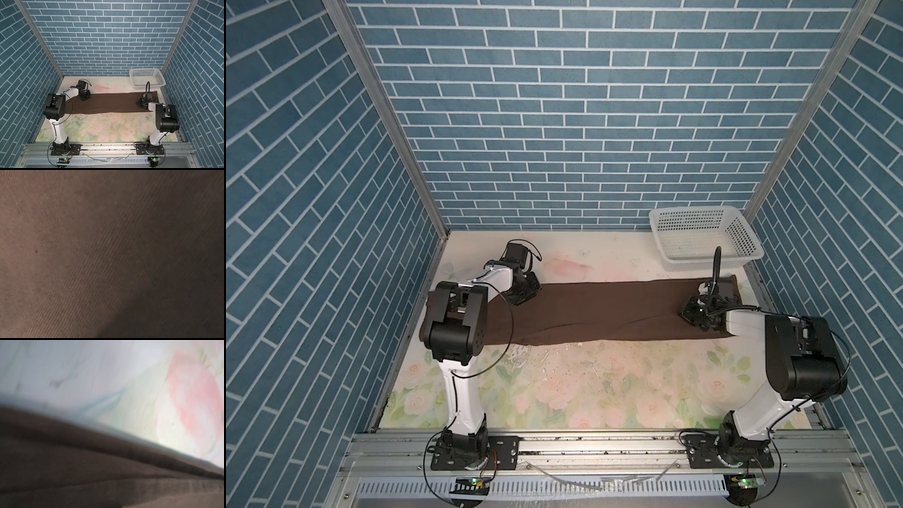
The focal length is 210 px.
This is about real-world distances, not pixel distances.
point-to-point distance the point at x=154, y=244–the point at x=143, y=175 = 25 mm
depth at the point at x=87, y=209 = 91 mm
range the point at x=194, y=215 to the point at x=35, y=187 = 73 mm
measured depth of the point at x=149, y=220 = 84 mm
